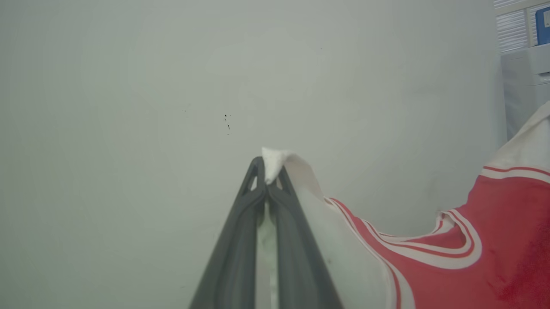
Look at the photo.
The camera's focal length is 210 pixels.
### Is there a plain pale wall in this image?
yes

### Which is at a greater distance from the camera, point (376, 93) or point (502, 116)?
point (502, 116)

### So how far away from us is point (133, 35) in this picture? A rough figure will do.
around 48 centimeters

